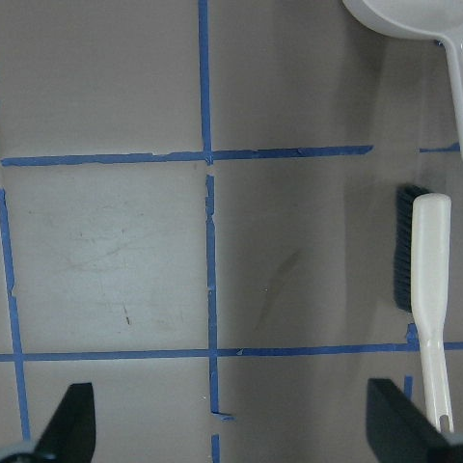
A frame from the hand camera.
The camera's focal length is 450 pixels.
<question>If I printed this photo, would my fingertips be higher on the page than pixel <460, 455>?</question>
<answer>yes</answer>
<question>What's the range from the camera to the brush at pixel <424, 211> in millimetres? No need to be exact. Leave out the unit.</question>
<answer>458</answer>
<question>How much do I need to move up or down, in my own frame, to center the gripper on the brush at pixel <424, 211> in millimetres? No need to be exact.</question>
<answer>up 45</answer>
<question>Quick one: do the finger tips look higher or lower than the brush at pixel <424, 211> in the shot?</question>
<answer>lower</answer>
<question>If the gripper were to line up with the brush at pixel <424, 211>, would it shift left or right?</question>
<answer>right</answer>
